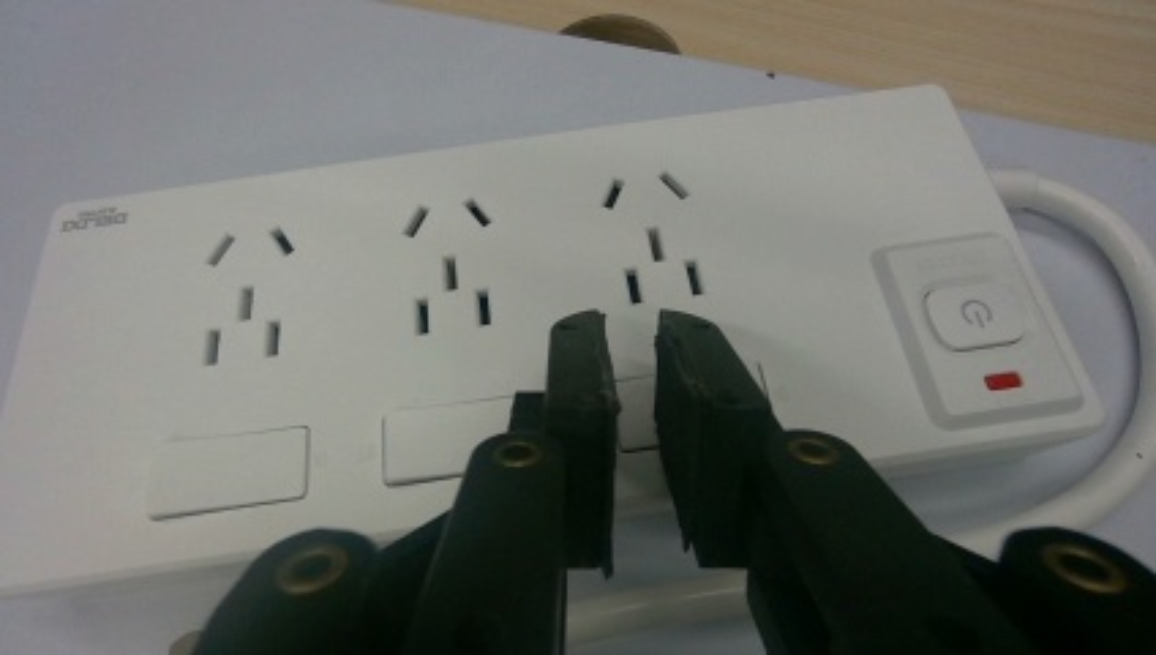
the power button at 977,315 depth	0.11 meters
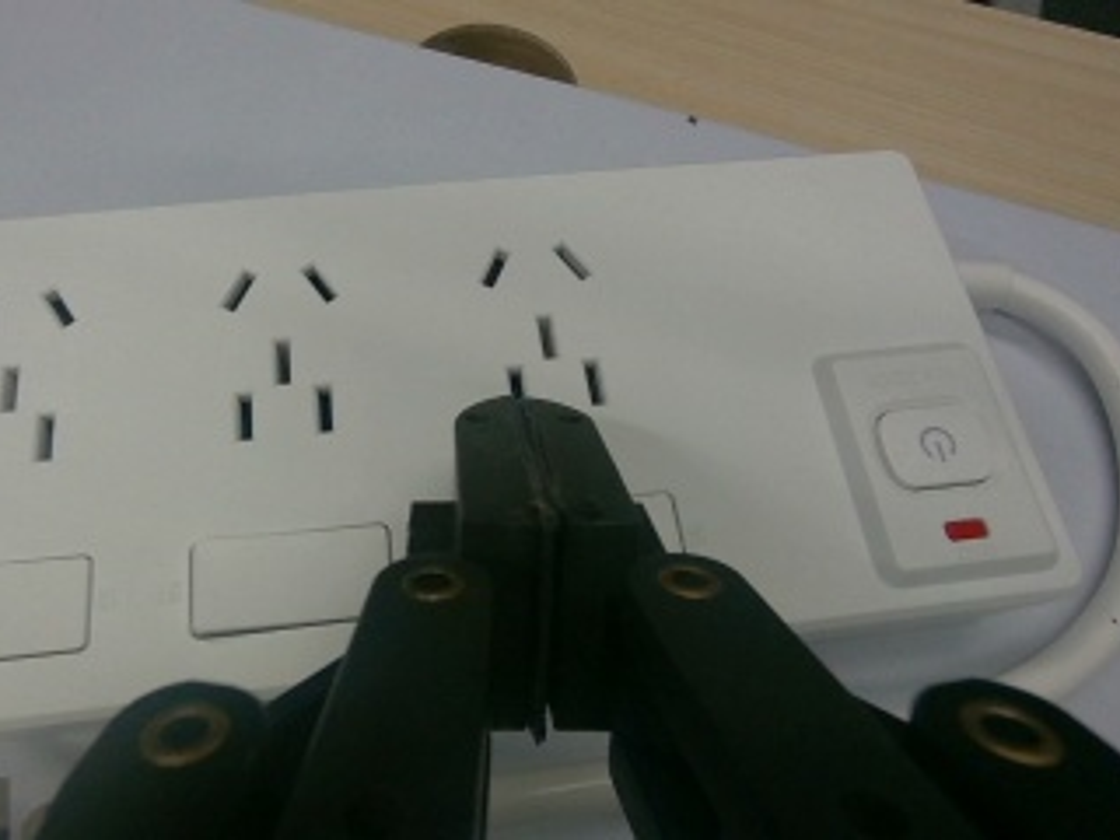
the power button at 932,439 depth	0.12 meters
